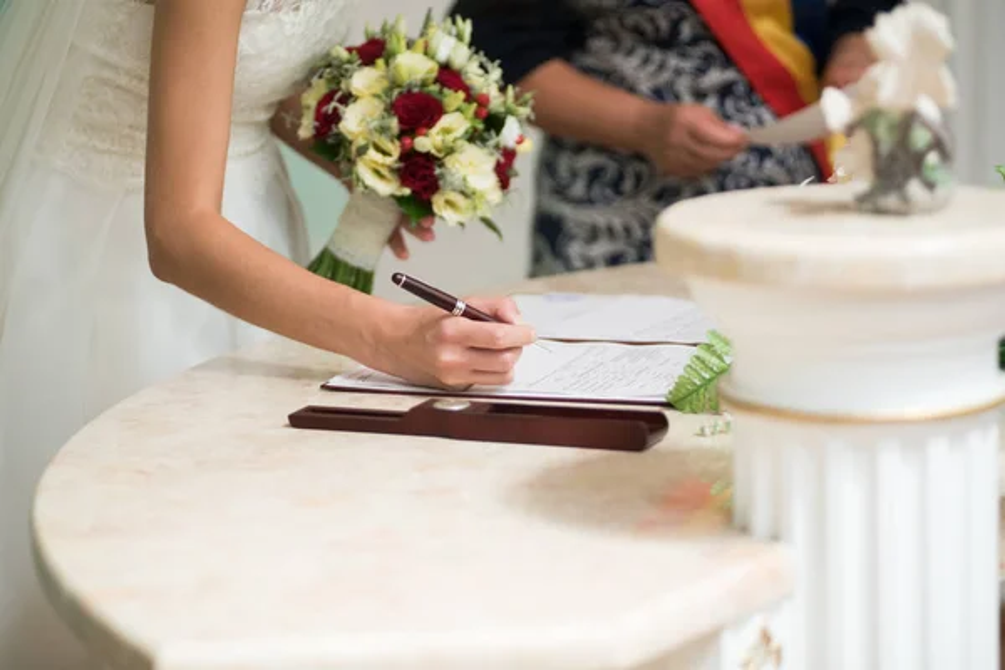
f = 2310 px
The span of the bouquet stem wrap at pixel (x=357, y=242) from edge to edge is 5 cm.
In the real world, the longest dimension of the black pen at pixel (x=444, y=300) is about 14 cm.
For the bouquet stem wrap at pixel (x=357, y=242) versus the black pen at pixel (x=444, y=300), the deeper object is the bouquet stem wrap.
